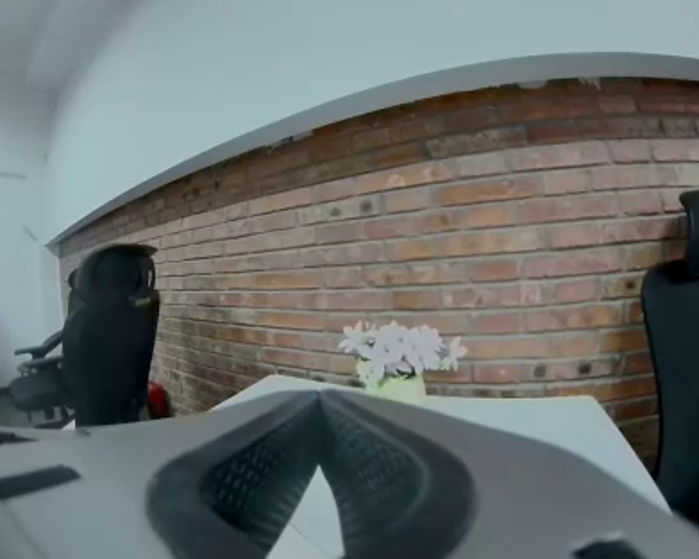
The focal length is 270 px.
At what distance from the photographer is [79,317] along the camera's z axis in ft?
1.468

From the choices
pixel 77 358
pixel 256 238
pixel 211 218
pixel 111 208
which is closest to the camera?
pixel 77 358

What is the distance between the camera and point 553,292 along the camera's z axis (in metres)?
0.535

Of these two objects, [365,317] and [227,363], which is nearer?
[365,317]

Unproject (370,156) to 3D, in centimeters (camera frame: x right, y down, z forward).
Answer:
(6.0, -31.5, 65.0)

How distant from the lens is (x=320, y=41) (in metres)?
0.514

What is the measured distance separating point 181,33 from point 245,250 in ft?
3.087

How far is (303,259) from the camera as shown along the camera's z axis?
0.747 metres

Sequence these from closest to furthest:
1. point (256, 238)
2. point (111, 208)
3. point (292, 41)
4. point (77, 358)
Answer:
1. point (77, 358)
2. point (292, 41)
3. point (256, 238)
4. point (111, 208)

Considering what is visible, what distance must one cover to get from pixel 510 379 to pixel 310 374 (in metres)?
0.528

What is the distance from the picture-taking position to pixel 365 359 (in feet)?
1.671

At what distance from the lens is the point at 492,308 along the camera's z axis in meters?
0.587

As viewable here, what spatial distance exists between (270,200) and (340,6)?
578 millimetres

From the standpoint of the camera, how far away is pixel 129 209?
1.103 meters

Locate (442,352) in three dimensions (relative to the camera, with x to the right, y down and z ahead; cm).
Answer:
(19.0, 15.0, 54.0)

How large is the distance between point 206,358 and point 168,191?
0.720 metres

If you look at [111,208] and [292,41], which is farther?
[111,208]

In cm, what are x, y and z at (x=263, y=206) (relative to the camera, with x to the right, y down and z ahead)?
(-26.4, -22.6, 78.2)

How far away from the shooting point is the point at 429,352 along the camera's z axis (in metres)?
0.505

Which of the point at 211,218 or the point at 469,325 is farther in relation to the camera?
the point at 211,218

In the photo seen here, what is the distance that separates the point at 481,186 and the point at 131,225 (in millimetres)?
1518

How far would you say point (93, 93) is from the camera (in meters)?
0.956

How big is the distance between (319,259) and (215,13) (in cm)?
97.2
